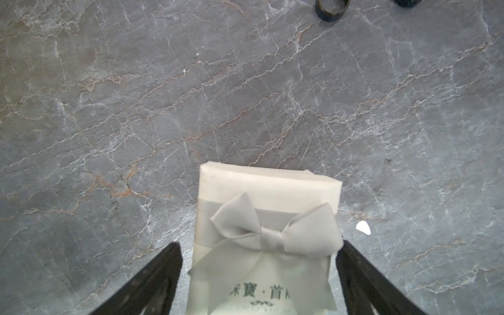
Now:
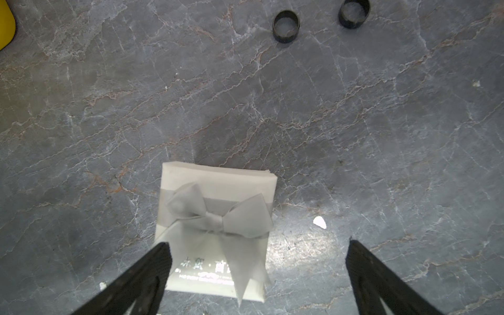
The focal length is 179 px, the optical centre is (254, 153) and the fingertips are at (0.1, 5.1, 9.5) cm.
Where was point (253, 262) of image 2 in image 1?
[319, 287]
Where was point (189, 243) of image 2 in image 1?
[239, 267]
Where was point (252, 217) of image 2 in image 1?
[319, 233]
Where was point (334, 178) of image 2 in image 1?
[381, 179]
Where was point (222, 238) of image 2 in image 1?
[280, 259]
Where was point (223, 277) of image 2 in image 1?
[281, 305]
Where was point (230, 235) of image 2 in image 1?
[290, 254]
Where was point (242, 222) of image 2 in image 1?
[308, 239]
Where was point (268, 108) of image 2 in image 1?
[308, 98]
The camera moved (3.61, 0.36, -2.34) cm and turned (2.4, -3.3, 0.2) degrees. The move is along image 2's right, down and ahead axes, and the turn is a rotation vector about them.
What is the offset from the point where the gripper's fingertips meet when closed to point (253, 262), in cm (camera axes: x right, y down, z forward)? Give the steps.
In image 1: (319, 287)
Lens distortion: small
With the camera's turn undone = (319, 287) rotated by (-2.4, 3.3, -0.2) degrees = (334, 302)
Disparity in x = 334 − 253 = 81 px
Pixels from centre = 334 − 254 = 80 px
Depth = (focal length × move right − pixels from centre × move ahead) ÷ disparity = (179 × 3.61 − 80 × (-2.34)) ÷ 81 = (646.19 − (-187.2)) ÷ 81 = 833.39 ÷ 81 = 10.3 cm
Right of the camera ≈ -0.1 cm
Down from the camera ≈ 5.9 cm
Offset = (right, down, depth) − fingertips = (-0.1, 5.9, 10.3) − (0.1, 5.1, 9.5) = (-0.2, 0.8, 0.8) cm
Would the fingertips close on that exact spot? maybe
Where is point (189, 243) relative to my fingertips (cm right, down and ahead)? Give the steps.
In image 1: (239, 267)
Lens distortion: small
With the camera's turn undone = (239, 267) rotated by (-2.4, 3.3, -0.2) degrees = (249, 277)
Disparity in x = 249 − 189 = 60 px
Pixels from centre = 249 − 254 = -5 px
Depth = (focal length × move right − pixels from centre × move ahead) ÷ disparity = (179 × 3.61 − (-5) × (-2.34)) ÷ 60 = (646.19 − 11.7) ÷ 60 = 634.49 ÷ 60 = 10.6 cm
Right of the camera ≈ -3.9 cm
Down from the camera ≈ 5.0 cm
Offset = (right, down, depth) − fingertips = (-3.9, 5.0, 10.6) − (0.1, 5.1, 9.5) = (-4.0, -0.1, 1.1) cm
Would the fingertips close on that exact spot? maybe
